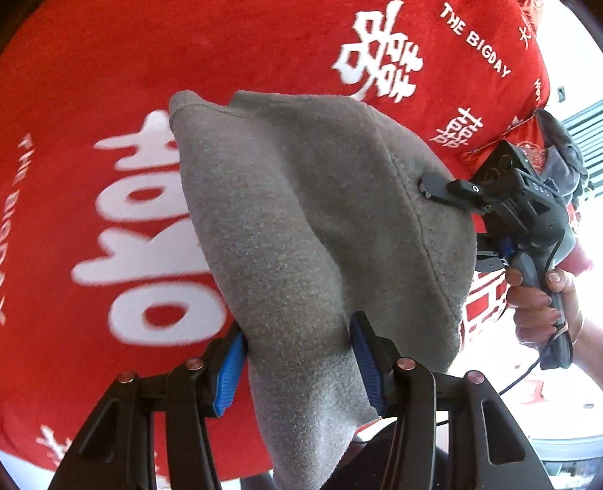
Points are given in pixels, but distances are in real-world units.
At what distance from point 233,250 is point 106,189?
241 mm

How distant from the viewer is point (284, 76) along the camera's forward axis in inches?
10.95

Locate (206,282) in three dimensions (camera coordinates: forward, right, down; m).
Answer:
(0.228, -0.095, 0.037)

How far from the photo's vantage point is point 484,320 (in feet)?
1.494

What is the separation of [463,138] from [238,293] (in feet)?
2.342

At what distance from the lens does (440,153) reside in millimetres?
565

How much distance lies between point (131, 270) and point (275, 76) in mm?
300

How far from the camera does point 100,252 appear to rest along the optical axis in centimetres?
19.1

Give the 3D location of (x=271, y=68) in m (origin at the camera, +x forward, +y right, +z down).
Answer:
(0.260, -0.040, -0.238)

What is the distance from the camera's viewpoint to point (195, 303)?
21.7 centimetres

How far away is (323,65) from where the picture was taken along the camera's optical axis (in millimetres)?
274

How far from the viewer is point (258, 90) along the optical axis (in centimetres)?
28.9

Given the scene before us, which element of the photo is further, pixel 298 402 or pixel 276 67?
pixel 276 67

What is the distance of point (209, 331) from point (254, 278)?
0.461ft

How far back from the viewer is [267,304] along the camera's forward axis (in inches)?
4.13

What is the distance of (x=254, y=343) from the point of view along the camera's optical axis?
0.346ft

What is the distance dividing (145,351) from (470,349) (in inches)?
25.54

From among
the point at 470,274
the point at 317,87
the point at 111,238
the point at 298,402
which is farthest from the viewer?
the point at 317,87

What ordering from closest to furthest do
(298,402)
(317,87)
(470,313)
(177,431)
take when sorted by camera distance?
(177,431) < (298,402) < (317,87) < (470,313)

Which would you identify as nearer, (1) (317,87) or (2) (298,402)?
(2) (298,402)

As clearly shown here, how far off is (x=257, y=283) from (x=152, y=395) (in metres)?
0.066

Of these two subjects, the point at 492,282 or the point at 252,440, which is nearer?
the point at 252,440

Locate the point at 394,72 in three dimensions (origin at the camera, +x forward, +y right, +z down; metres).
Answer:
(0.308, 0.155, -0.290)
